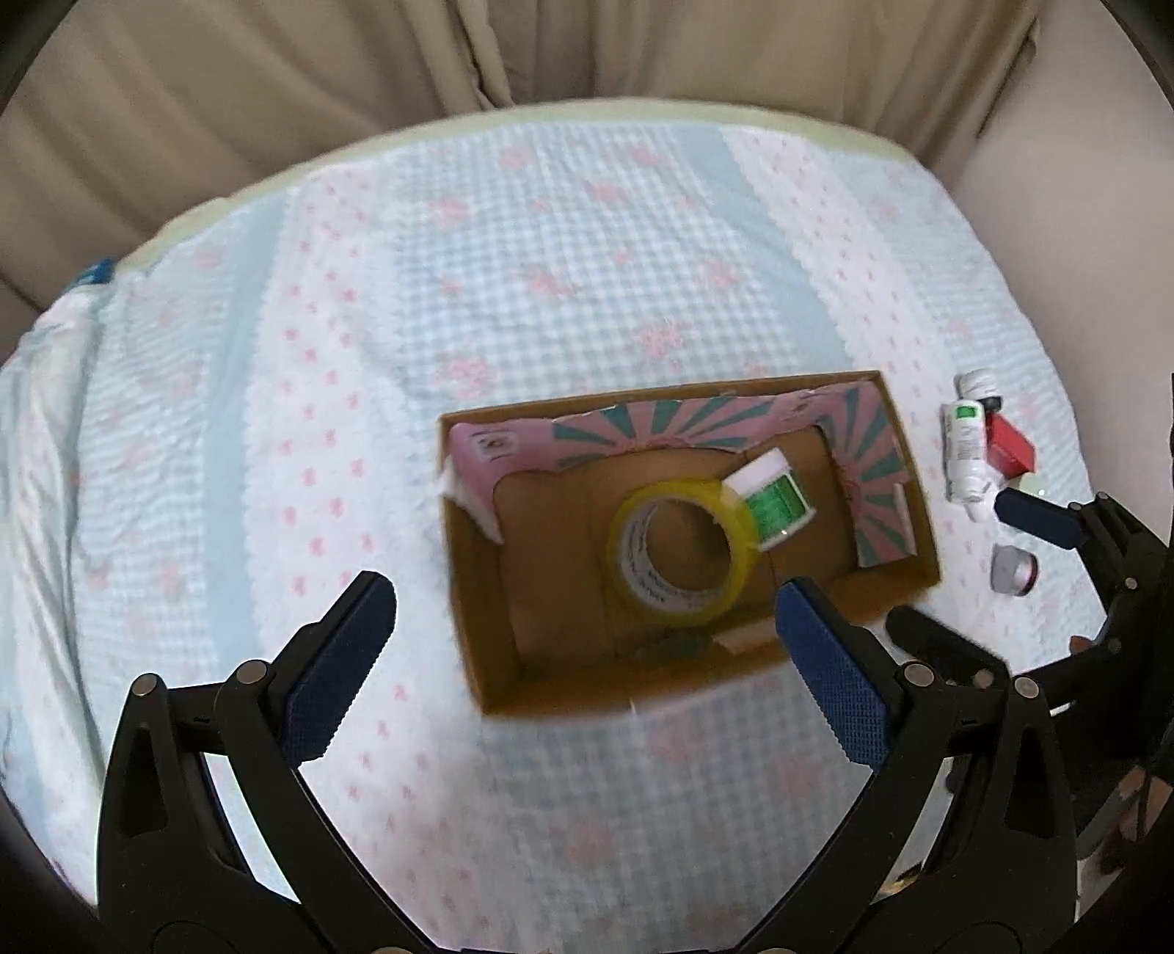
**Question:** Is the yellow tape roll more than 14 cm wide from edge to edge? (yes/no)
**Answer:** no

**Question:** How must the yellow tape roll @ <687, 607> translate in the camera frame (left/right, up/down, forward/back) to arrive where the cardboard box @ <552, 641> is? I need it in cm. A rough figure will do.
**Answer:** left: 9 cm, down: 3 cm, forward: 2 cm

